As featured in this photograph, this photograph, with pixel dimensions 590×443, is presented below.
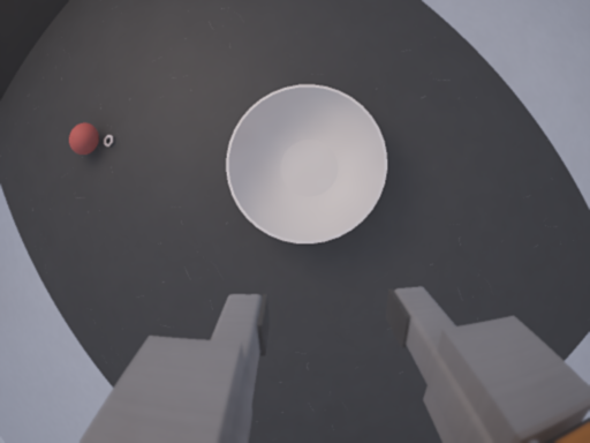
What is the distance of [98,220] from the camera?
1.531 ft

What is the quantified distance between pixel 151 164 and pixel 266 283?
0.26 metres

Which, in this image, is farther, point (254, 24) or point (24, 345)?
point (24, 345)

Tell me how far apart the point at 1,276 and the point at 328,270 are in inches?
98.94

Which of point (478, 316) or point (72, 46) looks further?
point (72, 46)

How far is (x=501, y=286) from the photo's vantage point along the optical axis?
38.1 centimetres

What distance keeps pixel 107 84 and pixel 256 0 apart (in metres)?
0.31

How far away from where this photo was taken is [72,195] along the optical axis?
475mm

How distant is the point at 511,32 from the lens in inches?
39.94

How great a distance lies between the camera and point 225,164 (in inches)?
16.93

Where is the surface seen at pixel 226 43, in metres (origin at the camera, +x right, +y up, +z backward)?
(-0.110, 0.286, -0.424)

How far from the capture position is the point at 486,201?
38.1cm

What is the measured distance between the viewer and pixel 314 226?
15.19 inches

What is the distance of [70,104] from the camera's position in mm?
472

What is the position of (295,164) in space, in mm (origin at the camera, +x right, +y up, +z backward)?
(1, 78, -412)

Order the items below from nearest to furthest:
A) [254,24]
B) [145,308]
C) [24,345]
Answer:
[254,24]
[145,308]
[24,345]

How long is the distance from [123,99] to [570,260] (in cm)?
82.1
